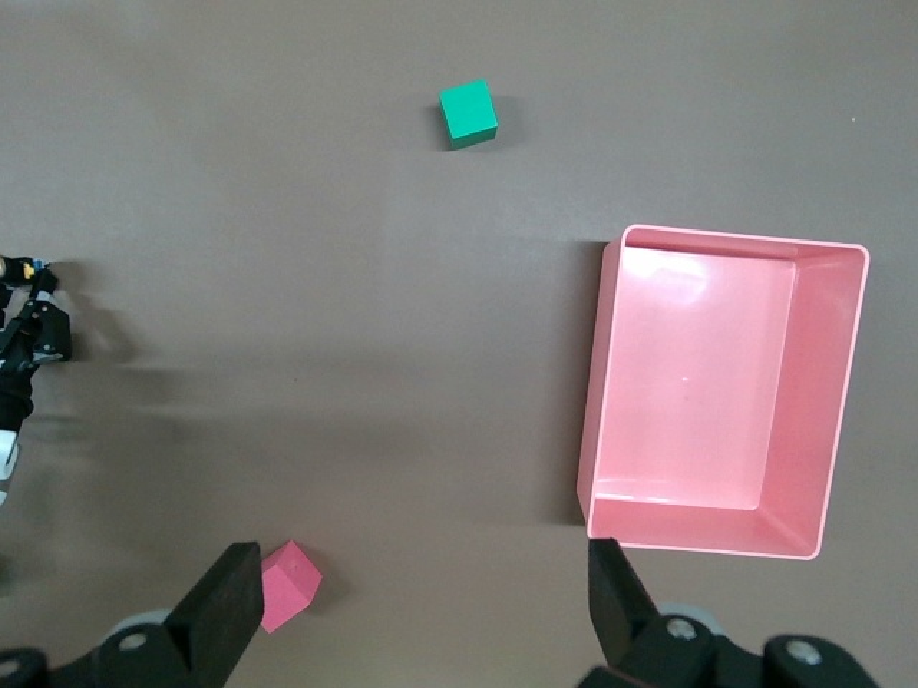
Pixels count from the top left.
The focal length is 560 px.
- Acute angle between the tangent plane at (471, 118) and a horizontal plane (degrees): 6
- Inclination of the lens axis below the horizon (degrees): 83
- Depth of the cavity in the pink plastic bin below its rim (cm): 8.3
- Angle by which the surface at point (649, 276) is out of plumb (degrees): 90
